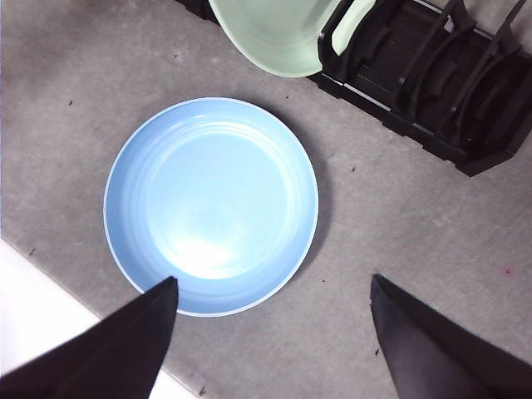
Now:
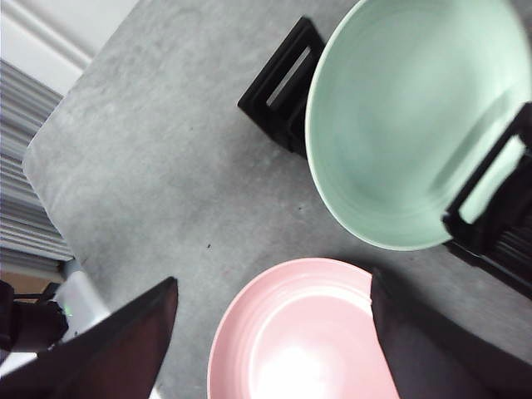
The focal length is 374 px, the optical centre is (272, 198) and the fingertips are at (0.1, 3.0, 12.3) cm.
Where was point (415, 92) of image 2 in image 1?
out of view
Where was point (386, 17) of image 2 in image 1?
out of view
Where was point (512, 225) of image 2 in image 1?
[368, 59]
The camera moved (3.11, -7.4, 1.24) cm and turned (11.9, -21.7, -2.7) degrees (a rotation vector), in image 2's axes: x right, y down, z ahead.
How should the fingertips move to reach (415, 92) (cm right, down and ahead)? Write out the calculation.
Same point in image 1: out of view, so can't triangulate
Estimated depth ≈ 29.3 cm
Right of the camera = (x - centre x) × depth / focal length = (415 - 272) × 29.3 / 374 = 11.2 cm
Down from the camera = (y - centre y) × depth / focal length = (92 - 198) × 29.3 / 374 = -8.3 cm
Offset = (right, down, depth) - fingertips = (11.2, -8.3, 29.3) - (0.1, 3.0, 12.3) = (11.1, -11.3, 17.0) cm
Between the fingers? no
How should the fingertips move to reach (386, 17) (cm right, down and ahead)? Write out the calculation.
Same point in image 1: out of view, so can't triangulate
Estimated depth ≈ 25.3 cm
Right of the camera = (x - centre x) × depth / focal length = (386 - 272) × 25.3 / 374 = 7.7 cm
Down from the camera = (y - centre y) × depth / focal length = (17 - 198) × 25.3 / 374 = -12.2 cm
Offset = (right, down, depth) - fingertips = (7.7, -12.2, 25.3) - (0.1, 3.0, 12.3) = (7.6, -15.2, 13.0) cm
Between the fingers? no
